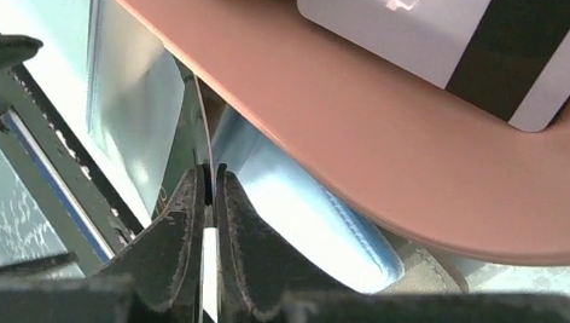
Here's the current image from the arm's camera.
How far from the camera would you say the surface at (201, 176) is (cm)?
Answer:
13.2cm
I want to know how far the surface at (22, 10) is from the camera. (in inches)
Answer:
10.3in
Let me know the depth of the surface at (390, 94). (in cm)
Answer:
10.9cm
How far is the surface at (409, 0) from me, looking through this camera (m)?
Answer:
0.099m
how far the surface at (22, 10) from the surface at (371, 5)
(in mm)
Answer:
231mm
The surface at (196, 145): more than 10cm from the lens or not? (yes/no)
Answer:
Yes
